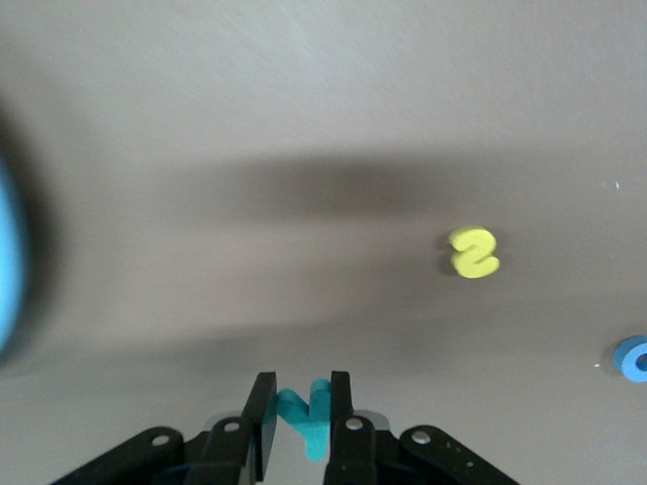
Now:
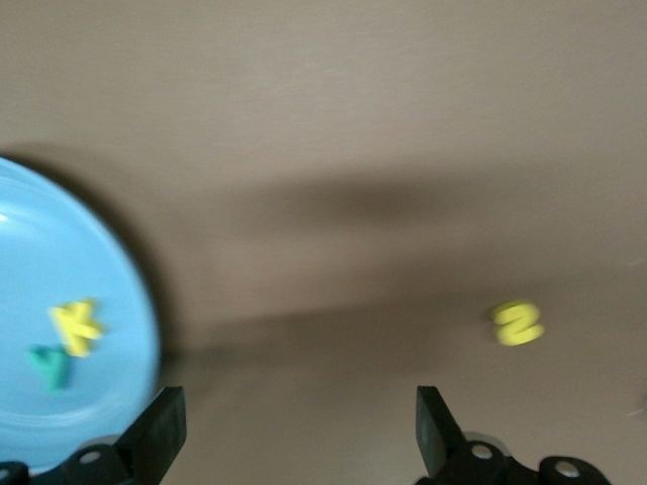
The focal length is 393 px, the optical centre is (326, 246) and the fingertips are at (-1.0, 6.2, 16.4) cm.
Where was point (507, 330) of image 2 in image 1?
[465, 258]
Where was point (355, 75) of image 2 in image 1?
out of view
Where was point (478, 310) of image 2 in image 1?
[433, 234]
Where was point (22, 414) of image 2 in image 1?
out of view
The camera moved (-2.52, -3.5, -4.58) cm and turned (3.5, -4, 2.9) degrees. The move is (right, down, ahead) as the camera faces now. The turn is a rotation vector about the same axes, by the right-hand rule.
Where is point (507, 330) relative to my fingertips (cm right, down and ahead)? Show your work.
Match in image 1: (465, 258)
Lens distortion: small
Without the rotation = (465, 258) rotated by (-3.5, 4, -2.9) degrees = (498, 275)
Parallax in y = 275 - 330 = -55 px
Pixels from centre = 275 - 246 = 29 px
Depth = (focal length * move down - pixels from centre * move ahead) / parallax = (393 * (-3.5) - 29 * (-4.58)) / (-55) = (-1375.5 - (-132.82)) / (-55) = -1242.68 / (-55) = 22.6 cm
Right of the camera = (x - centre x) * depth / focal length = (507 - 326) * 22.6 / 393 = 10.4 cm
Down from the camera = (y - centre y) * depth / focal length = (330 - 246) * 22.6 / 393 = 4.8 cm
From the fingertips = (right, down, depth) - fingertips = (10.4, 4.8, 22.6) - (-1.0, 6.2, 16.4) = (11.4, -1.4, 6.2) cm
Would the fingertips close on that exact spot? no
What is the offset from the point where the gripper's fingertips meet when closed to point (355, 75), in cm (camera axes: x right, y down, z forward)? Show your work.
Match in image 1: out of view, so can't triangulate
Depth ~ 19.9 cm
Right of the camera = (x - centre x) * depth / focal length = (355 - 326) * 19.9 / 393 = 1.5 cm
Down from the camera = (y - centre y) * depth / focal length = (75 - 246) * 19.9 / 393 = -8.7 cm
From the fingertips = (right, down, depth) - fingertips = (1.5, -8.7, 19.9) - (-1.0, 6.2, 16.4) = (2.5, -14.9, 3.5) cm
Would the fingertips close on that exact spot? no
